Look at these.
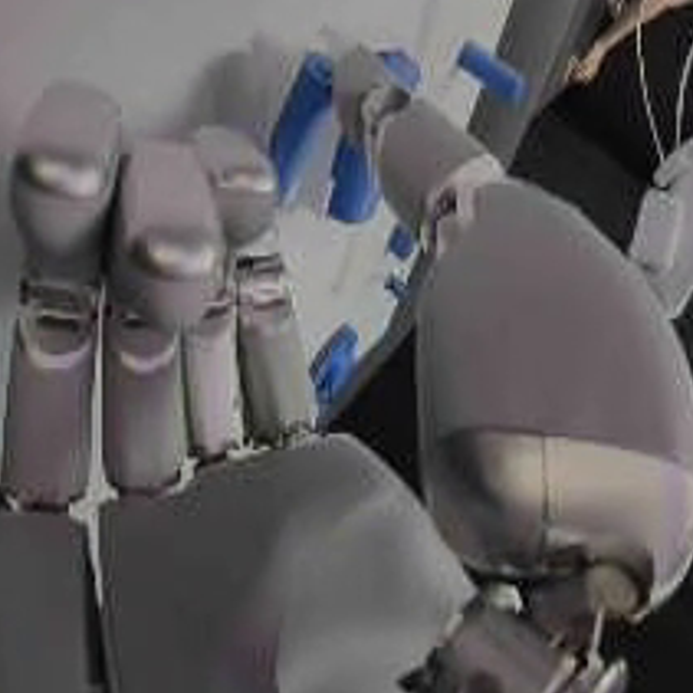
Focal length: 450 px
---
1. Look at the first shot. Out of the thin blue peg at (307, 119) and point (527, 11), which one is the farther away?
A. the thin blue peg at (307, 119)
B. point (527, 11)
B.
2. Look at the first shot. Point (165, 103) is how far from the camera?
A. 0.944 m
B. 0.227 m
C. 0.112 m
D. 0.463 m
C.
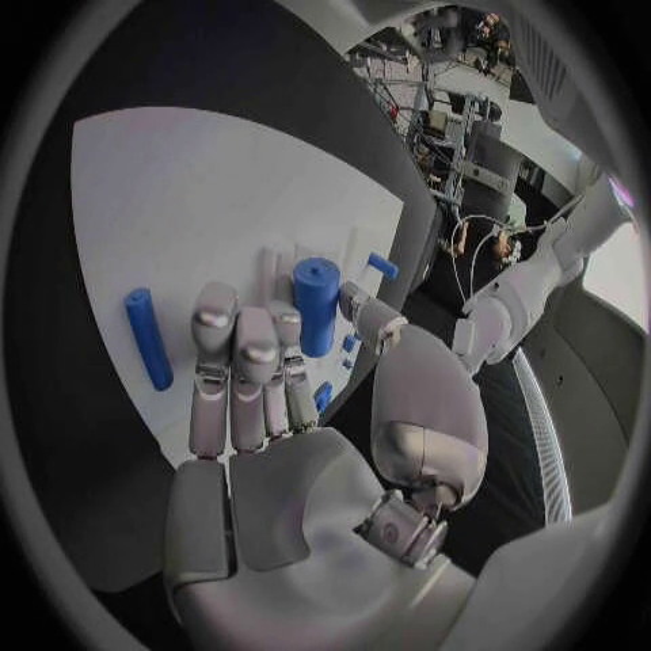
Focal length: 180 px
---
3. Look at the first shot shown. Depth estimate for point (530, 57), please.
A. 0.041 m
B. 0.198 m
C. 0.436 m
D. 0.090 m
C.
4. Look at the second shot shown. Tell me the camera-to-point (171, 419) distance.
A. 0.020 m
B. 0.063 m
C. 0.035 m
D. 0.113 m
D.
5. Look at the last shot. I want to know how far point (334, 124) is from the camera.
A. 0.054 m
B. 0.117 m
B.
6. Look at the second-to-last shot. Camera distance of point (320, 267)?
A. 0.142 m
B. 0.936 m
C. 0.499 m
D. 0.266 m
D.
